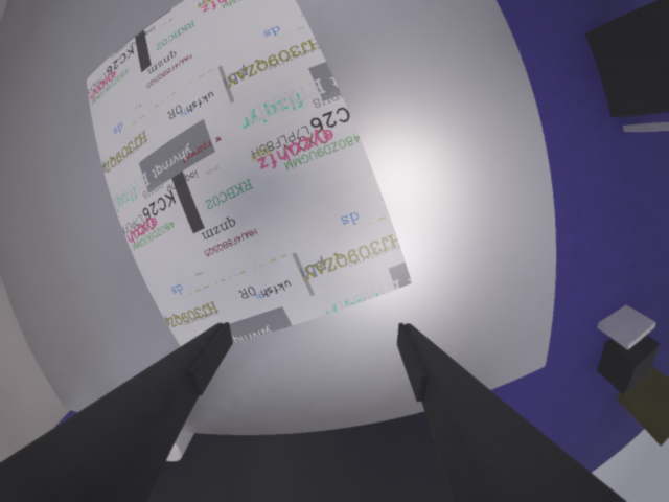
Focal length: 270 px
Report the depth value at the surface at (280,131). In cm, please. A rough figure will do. 17 cm
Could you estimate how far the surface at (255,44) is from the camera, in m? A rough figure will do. 0.15 m
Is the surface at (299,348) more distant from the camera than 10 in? no
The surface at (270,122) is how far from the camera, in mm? 170 mm
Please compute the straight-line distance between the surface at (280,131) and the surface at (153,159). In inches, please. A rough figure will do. 4 in
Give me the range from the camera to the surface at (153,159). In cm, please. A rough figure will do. 18 cm
